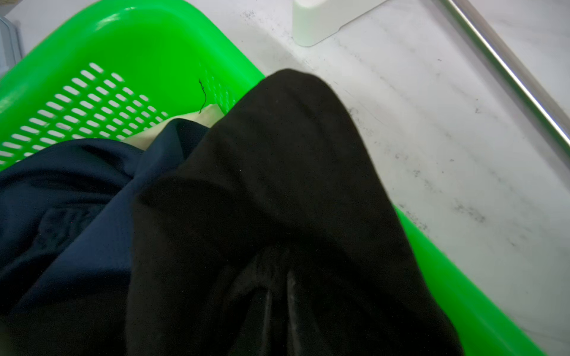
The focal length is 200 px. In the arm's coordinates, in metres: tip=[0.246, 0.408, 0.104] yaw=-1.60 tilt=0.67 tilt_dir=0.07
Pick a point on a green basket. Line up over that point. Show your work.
Green basket: pixel (117, 72)
Spot straight below the gripper: (279, 284)
Offset right in the image: about -0.121 m
Offset up in the image: about 0.126 m
Image right, in the arm's axes = (cos(yaw), sin(yaw)) = (cos(-1.60), sin(-1.60)) = (-0.029, -1.000)
Image up, in the arm's axes = (-sin(yaw), cos(yaw)) = (1.000, -0.029)
Move = offset right * image right + offset up * image up = -0.121 * (-0.029, -1.000) + 0.126 * (1.000, -0.029) = (0.130, 0.117) m
Target = tip + move = (0.246, 0.408) + (0.130, 0.117) = (0.376, 0.525) m
Length of the move = sqrt(0.130^2 + 0.117^2) = 0.175 m
Lined up already (within 0.02 m)? 0.175 >= 0.02, so no
